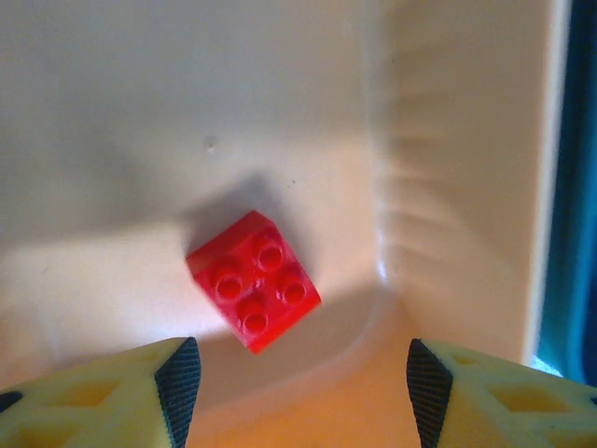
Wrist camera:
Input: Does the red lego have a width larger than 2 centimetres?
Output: Yes
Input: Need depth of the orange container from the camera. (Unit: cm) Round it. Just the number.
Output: 13
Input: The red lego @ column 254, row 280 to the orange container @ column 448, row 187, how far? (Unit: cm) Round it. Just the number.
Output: 8
